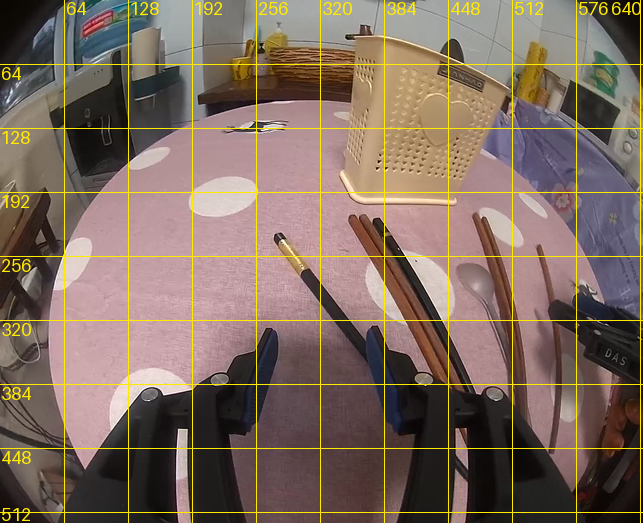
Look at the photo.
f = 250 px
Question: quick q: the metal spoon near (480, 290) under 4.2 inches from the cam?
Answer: No.

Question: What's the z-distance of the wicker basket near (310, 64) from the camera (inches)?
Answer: 21.9

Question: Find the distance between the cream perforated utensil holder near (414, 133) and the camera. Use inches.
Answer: 6.8

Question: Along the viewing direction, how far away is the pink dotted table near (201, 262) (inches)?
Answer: 6.6

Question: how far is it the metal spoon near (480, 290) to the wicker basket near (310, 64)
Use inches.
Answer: 30.0

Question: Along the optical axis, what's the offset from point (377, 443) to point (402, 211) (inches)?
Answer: 4.9

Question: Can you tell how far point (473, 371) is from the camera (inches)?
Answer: 5.2

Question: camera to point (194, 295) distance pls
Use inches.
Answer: 5.9

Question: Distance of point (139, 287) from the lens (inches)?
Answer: 5.8

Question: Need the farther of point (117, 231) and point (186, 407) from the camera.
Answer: point (117, 231)

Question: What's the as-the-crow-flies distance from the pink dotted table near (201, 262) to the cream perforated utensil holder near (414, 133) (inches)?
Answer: 7.8

